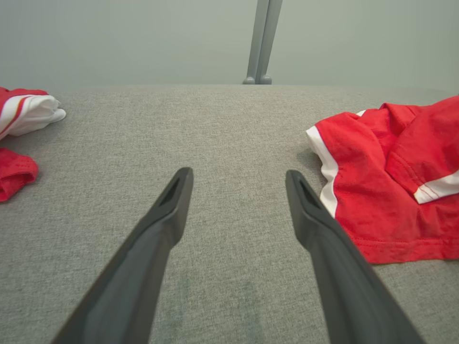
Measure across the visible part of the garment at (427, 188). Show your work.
Actual size: about 14.3 cm
Edges: (421, 106), (433, 258)
Size in the image = sqrt((433 - 421)^2 + (258 - 106)^2) = 152 px
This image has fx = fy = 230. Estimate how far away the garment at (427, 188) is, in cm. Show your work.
Depth = focal length * actual size / size in the image = 230 * 14.3 / 152 = 21.6 cm
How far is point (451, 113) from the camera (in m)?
0.207
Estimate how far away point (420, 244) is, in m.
0.195
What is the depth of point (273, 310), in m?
0.155
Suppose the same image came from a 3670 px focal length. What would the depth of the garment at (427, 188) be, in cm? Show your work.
Depth = focal length * actual size / size in the image = 3670 * 14.3 / 152 = 345.3 cm
